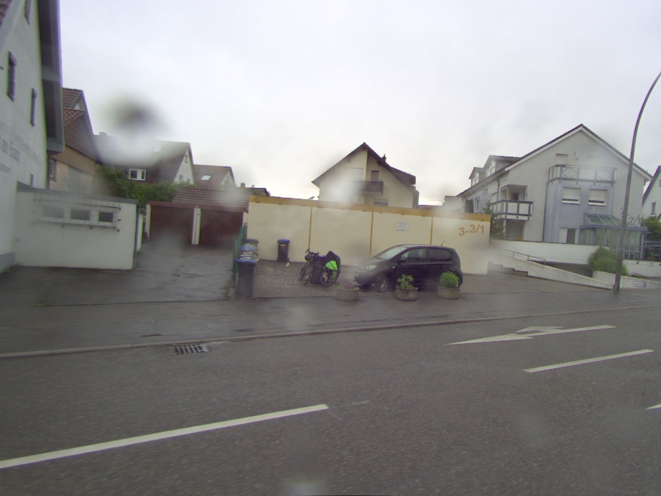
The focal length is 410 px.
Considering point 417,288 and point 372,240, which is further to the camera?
point 372,240

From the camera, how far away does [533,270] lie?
70.6 ft

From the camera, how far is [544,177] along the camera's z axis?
30837 mm

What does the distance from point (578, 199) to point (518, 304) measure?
2268cm

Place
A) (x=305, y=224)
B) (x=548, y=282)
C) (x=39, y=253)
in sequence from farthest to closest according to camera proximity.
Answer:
(x=305, y=224)
(x=548, y=282)
(x=39, y=253)

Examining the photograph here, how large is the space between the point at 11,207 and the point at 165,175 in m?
29.0

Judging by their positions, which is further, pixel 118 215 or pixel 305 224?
pixel 305 224

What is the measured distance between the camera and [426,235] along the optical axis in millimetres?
20096

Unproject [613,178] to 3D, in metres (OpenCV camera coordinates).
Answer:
(21.87, -5.15, 30.36)

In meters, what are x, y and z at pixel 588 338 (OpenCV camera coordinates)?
(4.77, 1.60, 7.26)

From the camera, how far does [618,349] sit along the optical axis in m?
6.35

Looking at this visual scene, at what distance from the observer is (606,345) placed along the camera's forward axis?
6.54m

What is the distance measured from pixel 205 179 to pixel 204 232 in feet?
102

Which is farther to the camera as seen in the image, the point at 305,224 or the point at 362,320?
the point at 305,224

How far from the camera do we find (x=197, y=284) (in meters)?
11.8

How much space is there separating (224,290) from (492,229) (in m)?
24.0

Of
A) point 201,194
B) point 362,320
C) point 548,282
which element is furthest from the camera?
point 201,194

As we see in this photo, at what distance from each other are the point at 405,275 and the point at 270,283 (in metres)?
4.02

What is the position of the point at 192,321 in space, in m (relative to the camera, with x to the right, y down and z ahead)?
(-2.66, 1.37, 8.00)

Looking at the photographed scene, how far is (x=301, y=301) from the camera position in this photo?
1001 centimetres

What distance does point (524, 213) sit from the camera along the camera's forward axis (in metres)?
30.1

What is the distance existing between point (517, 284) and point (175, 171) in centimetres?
3532

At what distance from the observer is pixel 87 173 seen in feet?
71.0
